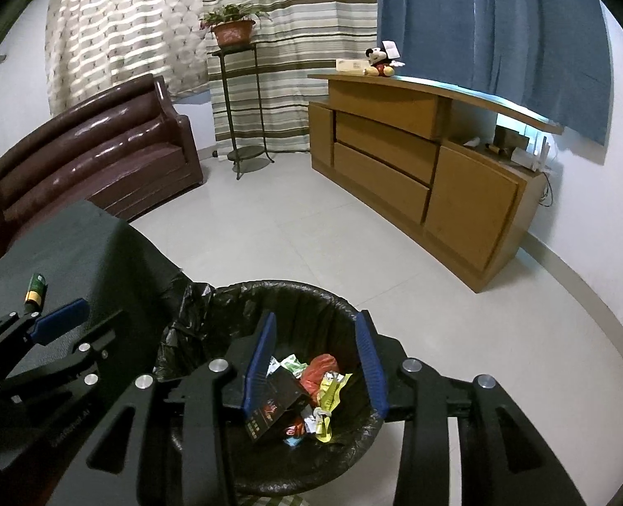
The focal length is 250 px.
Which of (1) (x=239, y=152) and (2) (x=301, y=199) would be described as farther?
(1) (x=239, y=152)

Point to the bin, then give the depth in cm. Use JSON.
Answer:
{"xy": [310, 322], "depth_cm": 29.6}

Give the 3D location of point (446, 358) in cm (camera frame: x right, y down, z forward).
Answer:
(41.0, 32.1, 65.0)

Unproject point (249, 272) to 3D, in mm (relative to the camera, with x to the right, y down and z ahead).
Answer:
(-251, 78, 1003)

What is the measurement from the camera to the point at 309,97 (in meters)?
1.598

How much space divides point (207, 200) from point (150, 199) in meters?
0.426

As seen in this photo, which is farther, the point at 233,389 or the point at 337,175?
the point at 337,175

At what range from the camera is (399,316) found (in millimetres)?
788

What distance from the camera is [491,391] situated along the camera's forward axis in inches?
2.23

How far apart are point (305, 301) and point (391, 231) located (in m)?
0.933

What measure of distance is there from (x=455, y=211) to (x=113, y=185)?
1804 mm

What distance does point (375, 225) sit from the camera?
3.837 feet

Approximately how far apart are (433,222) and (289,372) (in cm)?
84.2

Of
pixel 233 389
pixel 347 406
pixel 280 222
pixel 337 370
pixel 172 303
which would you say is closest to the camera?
pixel 233 389

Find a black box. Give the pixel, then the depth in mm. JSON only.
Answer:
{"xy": [275, 409], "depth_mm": 229}

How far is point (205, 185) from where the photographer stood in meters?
1.641

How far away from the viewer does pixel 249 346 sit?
3.47 inches

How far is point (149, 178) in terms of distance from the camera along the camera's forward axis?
1.350 m

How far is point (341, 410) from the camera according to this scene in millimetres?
241
